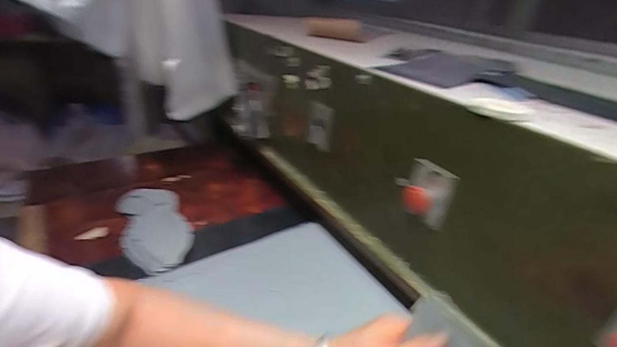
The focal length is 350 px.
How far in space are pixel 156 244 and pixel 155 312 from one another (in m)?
0.356

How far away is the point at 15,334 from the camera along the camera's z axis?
0.236 m

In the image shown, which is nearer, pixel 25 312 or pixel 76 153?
pixel 25 312

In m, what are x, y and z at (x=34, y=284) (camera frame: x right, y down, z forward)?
(-0.197, 0.080, 0.254)

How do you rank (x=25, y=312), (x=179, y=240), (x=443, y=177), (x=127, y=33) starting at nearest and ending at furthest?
1. (x=25, y=312)
2. (x=443, y=177)
3. (x=179, y=240)
4. (x=127, y=33)

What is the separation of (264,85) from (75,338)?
0.671 m

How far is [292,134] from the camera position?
84.3 centimetres

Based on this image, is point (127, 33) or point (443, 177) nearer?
point (443, 177)

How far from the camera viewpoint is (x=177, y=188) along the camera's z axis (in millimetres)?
875

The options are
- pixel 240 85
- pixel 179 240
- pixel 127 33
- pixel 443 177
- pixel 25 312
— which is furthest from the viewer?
pixel 240 85

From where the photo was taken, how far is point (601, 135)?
1.282 feet

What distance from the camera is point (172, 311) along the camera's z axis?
0.338m

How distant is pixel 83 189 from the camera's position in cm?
87.2

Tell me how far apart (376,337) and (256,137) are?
2.054ft

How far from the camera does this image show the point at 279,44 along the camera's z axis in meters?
0.742

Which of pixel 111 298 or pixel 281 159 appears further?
pixel 281 159

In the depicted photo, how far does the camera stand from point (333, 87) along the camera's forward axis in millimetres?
655

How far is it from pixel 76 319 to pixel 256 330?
0.149 metres

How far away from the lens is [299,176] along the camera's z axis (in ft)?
2.592

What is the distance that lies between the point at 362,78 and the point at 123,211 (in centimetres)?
56.5

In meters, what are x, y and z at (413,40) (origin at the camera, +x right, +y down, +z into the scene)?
(0.252, -0.319, 0.851)

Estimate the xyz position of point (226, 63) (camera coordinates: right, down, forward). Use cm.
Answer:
(-22.3, -30.0, 96.2)

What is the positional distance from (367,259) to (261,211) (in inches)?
12.29
